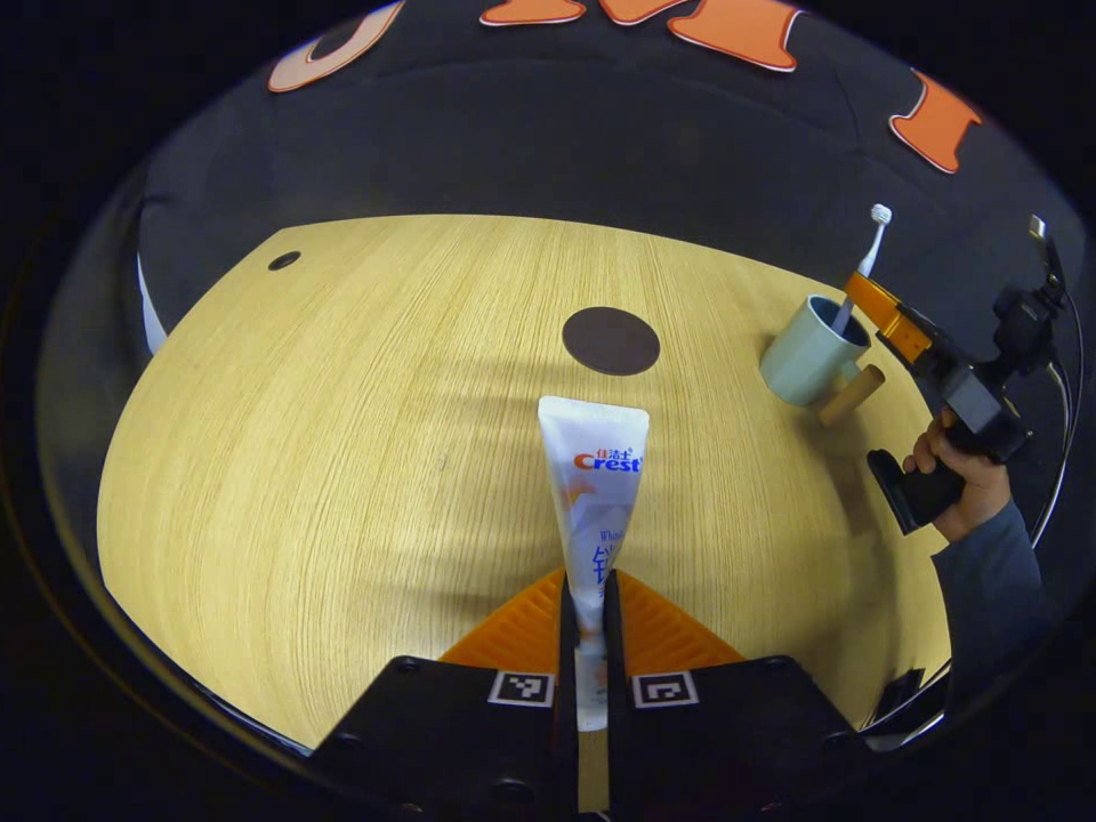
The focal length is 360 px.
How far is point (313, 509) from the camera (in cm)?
23.1
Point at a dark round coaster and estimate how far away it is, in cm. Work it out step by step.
Location: (611, 340)
Opposite edges: (563, 325), (657, 357)
Apparent size = sqrt((657 - 563)^2 + (357 - 325)^2) = 99 px
True size ≈ 11.3 cm
Distance from the camera = focal length * true size / apparent size = 360 * 11.3 / 99 = 41.1 cm
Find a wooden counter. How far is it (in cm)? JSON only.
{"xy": [315, 457], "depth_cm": 25.9}
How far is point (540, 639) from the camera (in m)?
0.090
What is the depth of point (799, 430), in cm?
36.3
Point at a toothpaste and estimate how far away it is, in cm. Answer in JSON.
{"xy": [595, 480], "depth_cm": 13.4}
